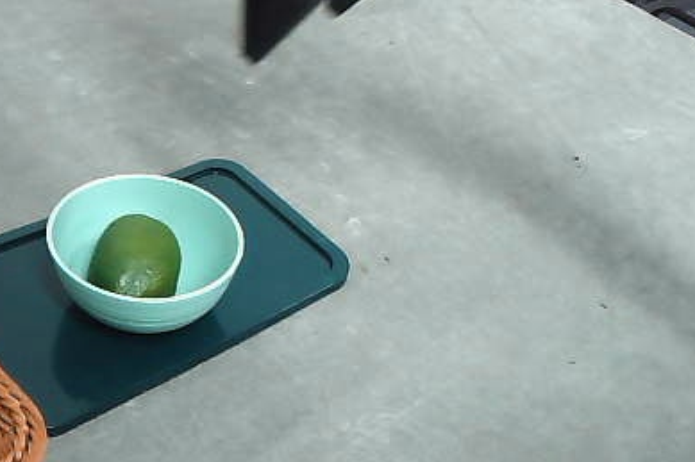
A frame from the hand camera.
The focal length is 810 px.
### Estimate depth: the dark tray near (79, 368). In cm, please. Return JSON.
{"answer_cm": 49.3}

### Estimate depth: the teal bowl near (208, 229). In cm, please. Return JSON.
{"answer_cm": 53.7}

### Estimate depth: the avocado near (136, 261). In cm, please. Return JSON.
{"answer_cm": 50.4}

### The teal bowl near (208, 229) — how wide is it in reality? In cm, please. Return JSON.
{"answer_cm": 11.9}

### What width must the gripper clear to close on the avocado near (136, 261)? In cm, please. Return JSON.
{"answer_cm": 5.4}

